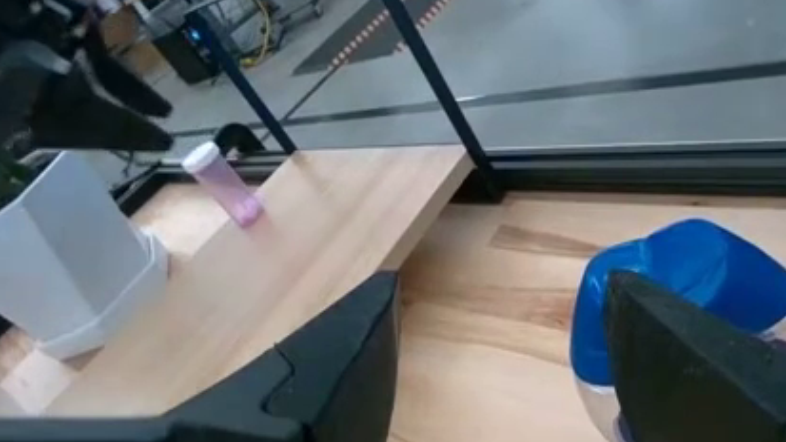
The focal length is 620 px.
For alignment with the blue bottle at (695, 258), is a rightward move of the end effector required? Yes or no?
yes

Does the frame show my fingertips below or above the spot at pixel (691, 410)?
above

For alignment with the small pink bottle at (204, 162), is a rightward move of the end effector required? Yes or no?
no

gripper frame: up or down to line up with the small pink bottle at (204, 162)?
down

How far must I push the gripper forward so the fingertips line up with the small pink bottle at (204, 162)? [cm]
31

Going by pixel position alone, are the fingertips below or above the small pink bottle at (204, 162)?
below

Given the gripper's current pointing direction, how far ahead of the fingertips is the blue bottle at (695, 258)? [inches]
2

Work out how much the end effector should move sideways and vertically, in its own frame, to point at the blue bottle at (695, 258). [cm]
6 to the right / 2 down

